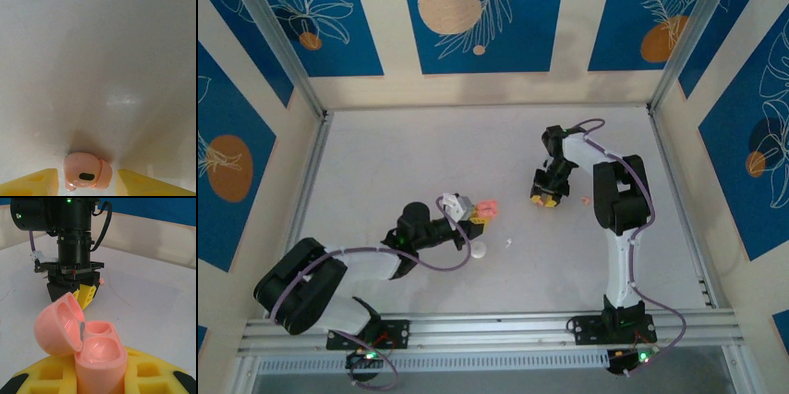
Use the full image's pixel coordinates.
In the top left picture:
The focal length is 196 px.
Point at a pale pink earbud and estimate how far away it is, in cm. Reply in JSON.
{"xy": [85, 170], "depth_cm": 8.2}
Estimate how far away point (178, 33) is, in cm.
5.0
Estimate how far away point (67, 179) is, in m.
0.086
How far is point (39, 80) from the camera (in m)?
0.070
